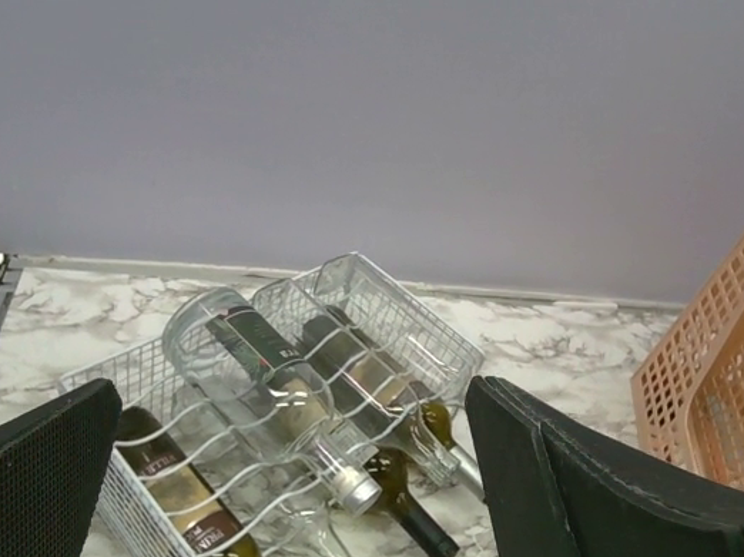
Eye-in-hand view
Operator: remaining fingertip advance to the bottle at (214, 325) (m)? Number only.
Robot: 0.258
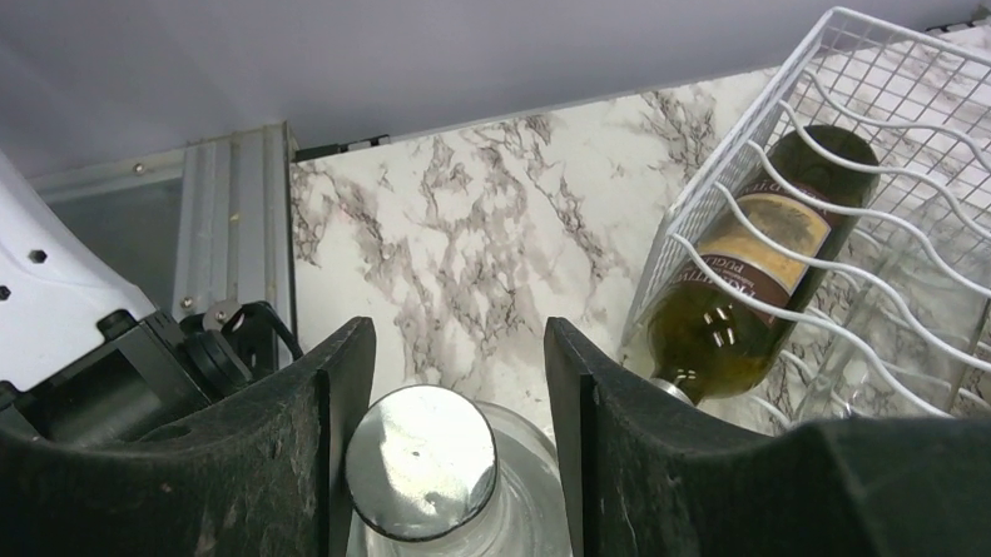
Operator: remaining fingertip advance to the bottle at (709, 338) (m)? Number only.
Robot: 0.079
